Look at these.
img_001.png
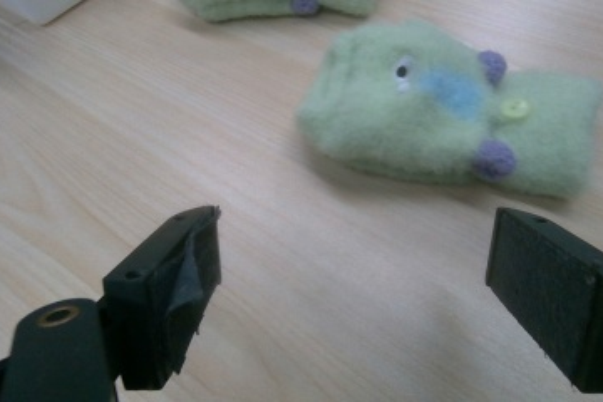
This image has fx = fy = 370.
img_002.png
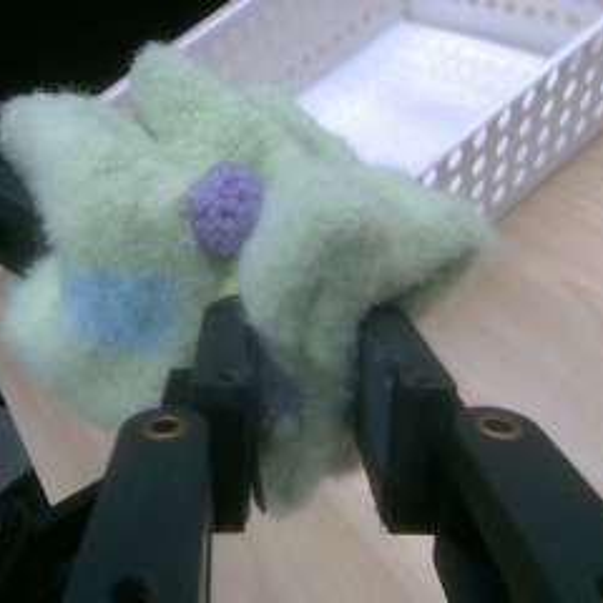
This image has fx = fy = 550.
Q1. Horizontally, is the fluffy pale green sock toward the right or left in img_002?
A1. left

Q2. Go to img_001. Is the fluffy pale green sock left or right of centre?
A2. right

